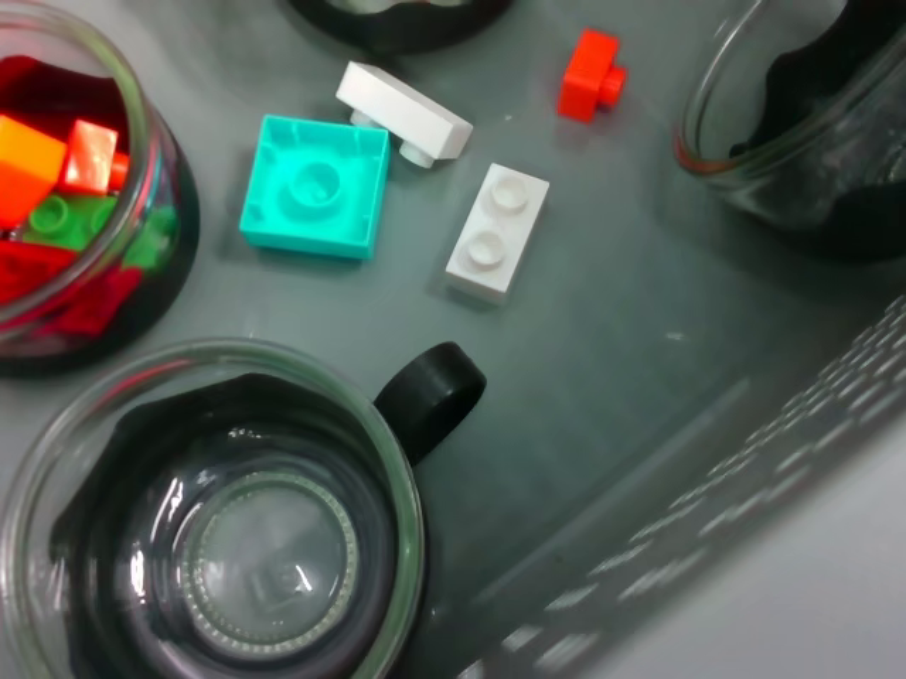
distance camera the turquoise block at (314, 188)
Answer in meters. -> 0.214 m
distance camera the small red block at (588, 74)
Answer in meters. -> 0.214 m
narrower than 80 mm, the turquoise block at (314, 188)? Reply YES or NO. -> YES
